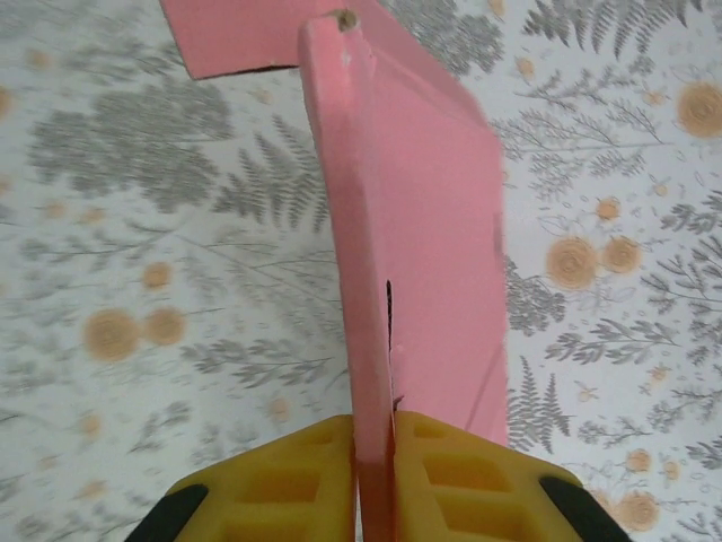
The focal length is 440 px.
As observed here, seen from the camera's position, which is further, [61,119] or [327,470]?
[61,119]

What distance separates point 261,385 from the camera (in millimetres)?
331

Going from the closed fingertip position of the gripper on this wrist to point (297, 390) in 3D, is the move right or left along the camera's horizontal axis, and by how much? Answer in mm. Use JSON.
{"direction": "left", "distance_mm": 53}

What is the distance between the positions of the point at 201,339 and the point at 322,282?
0.100 metres

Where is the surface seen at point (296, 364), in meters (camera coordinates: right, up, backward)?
(-0.052, -0.070, -0.333)

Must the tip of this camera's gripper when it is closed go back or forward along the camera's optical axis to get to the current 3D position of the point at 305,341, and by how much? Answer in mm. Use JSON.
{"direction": "forward", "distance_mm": 241}

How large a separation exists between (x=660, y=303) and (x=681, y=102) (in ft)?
0.553

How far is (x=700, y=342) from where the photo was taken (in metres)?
0.349

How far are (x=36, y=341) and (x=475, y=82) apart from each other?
1.291ft

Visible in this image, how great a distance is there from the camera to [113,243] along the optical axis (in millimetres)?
332

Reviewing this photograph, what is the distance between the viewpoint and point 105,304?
329 millimetres

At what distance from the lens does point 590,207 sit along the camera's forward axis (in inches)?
13.86

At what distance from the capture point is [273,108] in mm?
345

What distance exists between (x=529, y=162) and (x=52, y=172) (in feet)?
1.223

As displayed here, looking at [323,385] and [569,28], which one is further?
[569,28]

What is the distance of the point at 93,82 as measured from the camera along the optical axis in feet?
1.114

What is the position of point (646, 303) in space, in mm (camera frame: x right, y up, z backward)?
(226, -25, -349)

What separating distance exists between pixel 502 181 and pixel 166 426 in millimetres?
319

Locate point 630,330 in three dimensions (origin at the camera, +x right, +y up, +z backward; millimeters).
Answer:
(211, -47, -347)

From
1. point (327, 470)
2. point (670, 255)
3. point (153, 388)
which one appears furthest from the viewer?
point (670, 255)

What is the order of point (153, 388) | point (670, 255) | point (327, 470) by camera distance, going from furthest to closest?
point (670, 255)
point (153, 388)
point (327, 470)

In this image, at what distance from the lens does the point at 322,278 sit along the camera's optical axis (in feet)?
1.109

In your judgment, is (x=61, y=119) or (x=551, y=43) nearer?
(x=61, y=119)

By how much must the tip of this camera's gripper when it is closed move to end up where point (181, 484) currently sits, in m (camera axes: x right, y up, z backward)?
(-0.029, 0.003, 0.029)

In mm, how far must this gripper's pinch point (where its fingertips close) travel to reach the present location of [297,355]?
247

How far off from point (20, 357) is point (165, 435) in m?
0.122

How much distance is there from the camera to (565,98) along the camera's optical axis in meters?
0.357
